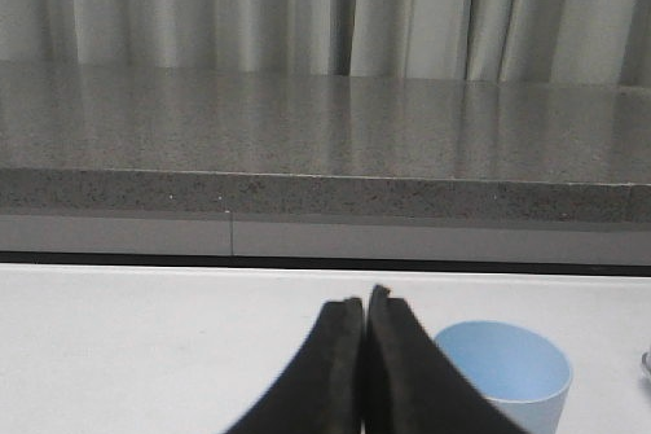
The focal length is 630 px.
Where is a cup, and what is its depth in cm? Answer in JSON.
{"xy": [505, 373], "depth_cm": 38.8}
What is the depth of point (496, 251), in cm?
62.4
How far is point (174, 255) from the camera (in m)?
0.618
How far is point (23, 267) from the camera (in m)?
0.599
